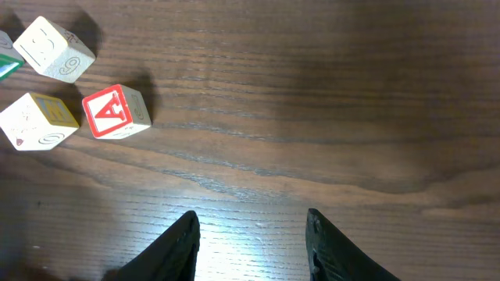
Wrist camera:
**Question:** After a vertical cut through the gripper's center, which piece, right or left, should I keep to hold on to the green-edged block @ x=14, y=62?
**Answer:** left

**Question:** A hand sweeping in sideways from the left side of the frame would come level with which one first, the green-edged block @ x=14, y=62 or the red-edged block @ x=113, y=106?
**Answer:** the green-edged block

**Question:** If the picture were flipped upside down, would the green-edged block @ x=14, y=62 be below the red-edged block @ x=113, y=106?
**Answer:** yes

